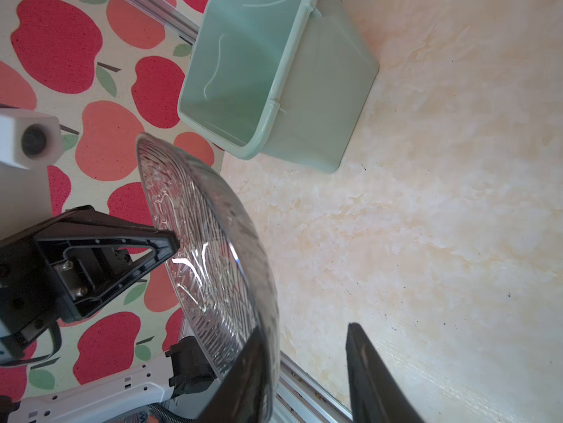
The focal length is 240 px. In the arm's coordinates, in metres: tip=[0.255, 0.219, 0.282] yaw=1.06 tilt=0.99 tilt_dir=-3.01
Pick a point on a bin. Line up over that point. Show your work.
Bin: pixel (283, 69)
Going straight down, the gripper lands at: (453, 291)
Gap right in the picture ≈ -0.100 m
Gap up in the picture ≈ 0.233 m
Picture right, in the arm's axes = (cos(yaw), sin(yaw)) = (cos(1.06), sin(1.06)) = (0.489, 0.872)
Picture up, in the arm's axes = (-sin(yaw), cos(yaw)) = (-0.872, 0.489)
Move = gap right × picture right + gap up × picture up = -0.100 × (0.489, 0.872) + 0.233 × (-0.872, 0.489) = (-0.252, 0.027) m
Goal = tip + move = (0.255, 0.219) + (-0.252, 0.027) = (0.003, 0.246) m
Length of the move = √((-0.252)² + 0.027²) = 0.253 m
Lined up before moving (within 0.02 m)? 0.253 ≥ 0.02, so no
